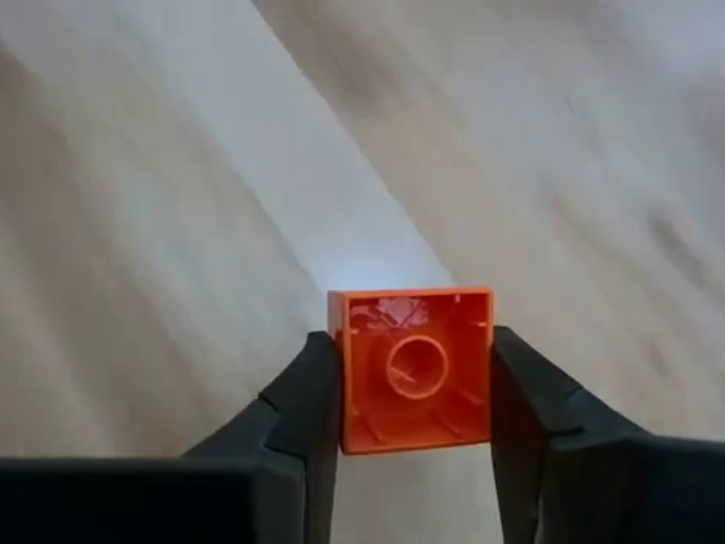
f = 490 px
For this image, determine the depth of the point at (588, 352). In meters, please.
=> The depth is 0.179 metres.
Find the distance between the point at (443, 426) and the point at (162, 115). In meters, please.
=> It comes to 0.157 metres.
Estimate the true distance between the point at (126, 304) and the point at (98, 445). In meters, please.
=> Approximately 0.047 metres.
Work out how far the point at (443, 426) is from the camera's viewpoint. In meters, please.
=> 0.095 metres from the camera.
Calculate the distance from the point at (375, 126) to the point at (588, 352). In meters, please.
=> It comes to 0.115 metres.
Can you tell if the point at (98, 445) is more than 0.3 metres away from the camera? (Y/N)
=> N.
